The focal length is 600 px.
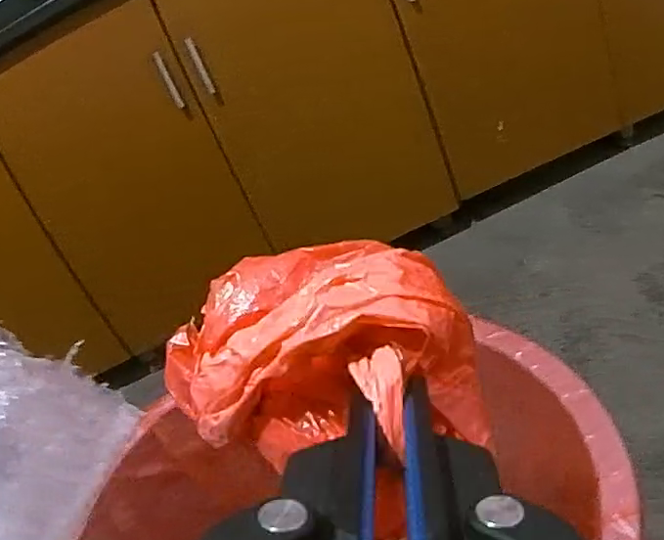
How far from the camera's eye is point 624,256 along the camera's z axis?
0.98 meters

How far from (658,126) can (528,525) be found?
1419mm

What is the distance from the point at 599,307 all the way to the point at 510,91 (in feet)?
1.49

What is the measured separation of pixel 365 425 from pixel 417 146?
1053 millimetres

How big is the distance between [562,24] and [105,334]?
3.627 ft

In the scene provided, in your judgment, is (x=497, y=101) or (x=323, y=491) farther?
(x=497, y=101)

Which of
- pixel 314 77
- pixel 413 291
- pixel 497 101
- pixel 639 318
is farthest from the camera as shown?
pixel 497 101

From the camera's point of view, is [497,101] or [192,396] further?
[497,101]

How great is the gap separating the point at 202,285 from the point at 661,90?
107.0 cm

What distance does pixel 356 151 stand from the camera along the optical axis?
1096 millimetres

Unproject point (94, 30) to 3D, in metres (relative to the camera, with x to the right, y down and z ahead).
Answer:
(-0.406, -0.394, 0.898)

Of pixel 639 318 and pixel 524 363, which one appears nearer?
pixel 524 363

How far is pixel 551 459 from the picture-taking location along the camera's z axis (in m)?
0.26

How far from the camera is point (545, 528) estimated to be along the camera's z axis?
7.4cm

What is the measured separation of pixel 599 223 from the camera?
3.524 ft

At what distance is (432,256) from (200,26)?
634mm

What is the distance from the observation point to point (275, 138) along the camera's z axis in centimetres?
105.4

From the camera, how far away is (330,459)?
0.10 m

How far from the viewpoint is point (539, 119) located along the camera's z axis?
1.13m

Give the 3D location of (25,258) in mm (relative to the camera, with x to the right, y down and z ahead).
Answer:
(-599, -18, 1065)

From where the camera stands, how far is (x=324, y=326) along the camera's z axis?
0.399 ft

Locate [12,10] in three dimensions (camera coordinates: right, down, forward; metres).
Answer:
(-0.842, -0.654, 1.291)

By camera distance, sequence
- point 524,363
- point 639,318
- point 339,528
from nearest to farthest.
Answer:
point 339,528 → point 524,363 → point 639,318
